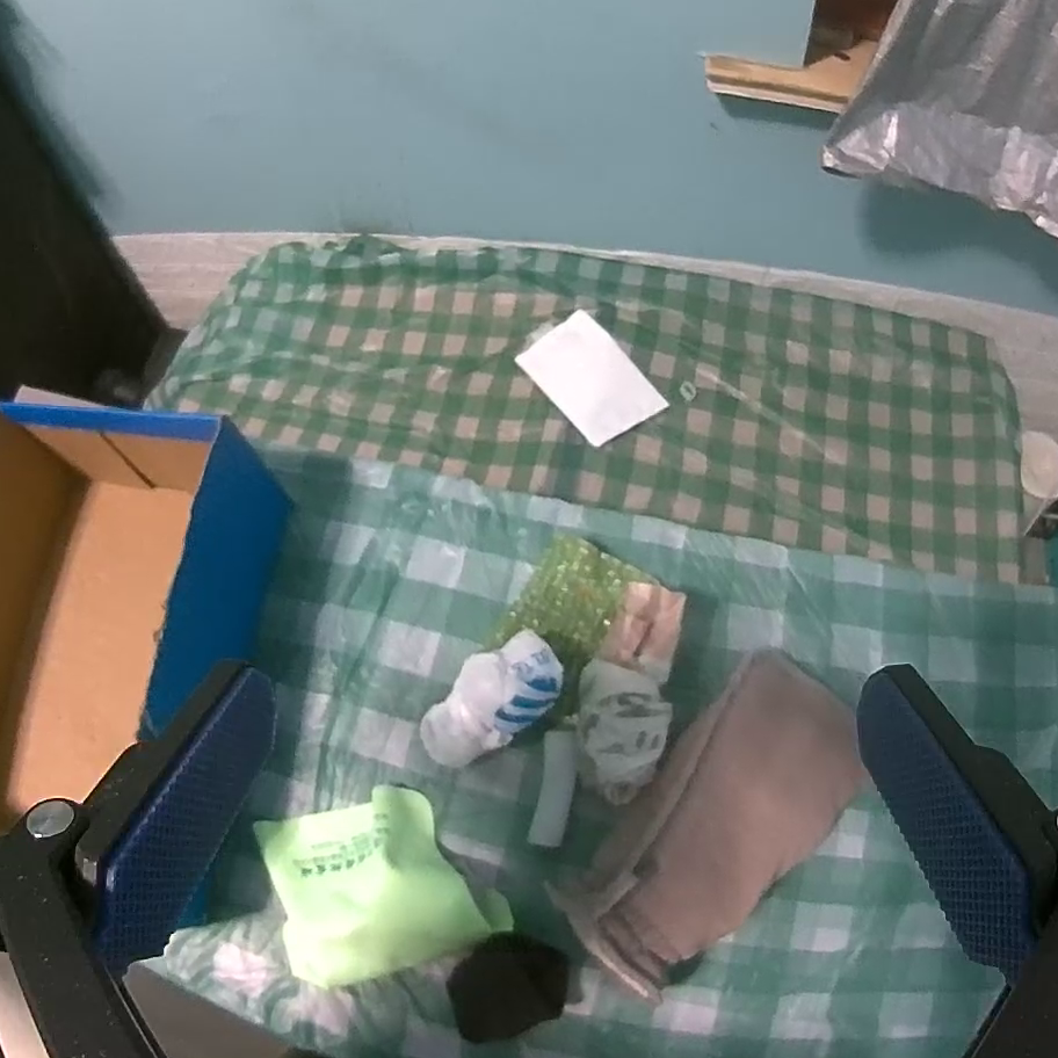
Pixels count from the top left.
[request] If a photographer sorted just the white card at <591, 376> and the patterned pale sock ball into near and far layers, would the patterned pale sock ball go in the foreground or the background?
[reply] The foreground
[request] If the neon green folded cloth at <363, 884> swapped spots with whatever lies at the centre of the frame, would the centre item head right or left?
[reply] Left
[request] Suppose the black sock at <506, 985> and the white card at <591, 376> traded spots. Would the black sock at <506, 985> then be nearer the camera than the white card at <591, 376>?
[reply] No
